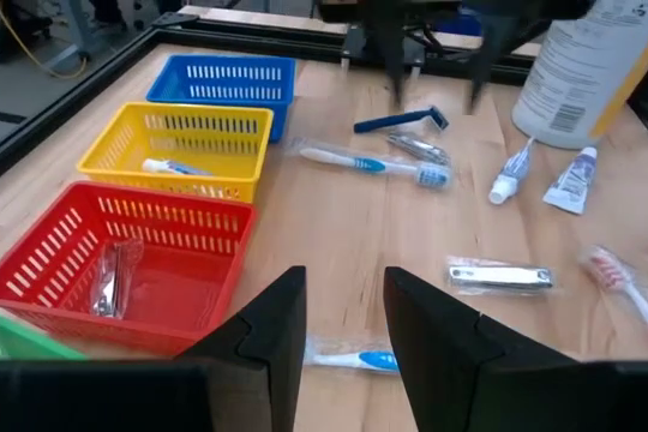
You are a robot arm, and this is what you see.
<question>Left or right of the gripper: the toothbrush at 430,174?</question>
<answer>Right, that's it.</answer>
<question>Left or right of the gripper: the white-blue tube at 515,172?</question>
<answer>Right, that's it.</answer>
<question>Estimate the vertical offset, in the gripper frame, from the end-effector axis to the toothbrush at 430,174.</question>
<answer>In the end effector's frame, the vertical correction needed to align with the toothbrush at 430,174 is 3.7 cm down.</answer>
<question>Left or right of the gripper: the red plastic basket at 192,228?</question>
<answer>Left, that's it.</answer>
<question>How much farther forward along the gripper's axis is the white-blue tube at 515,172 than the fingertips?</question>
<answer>29.6 cm in the pointing direction.</answer>
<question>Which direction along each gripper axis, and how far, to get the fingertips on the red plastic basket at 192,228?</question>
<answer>Shift 10.7 cm to the left, 5.9 cm down and 19.5 cm forward.</answer>
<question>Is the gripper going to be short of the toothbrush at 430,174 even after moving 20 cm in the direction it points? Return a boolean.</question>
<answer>True</answer>
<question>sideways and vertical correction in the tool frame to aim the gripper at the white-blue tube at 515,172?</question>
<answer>The sideways and vertical offset from the gripper's axis to the white-blue tube at 515,172 is 19.9 cm to the right and 3.5 cm down.</answer>
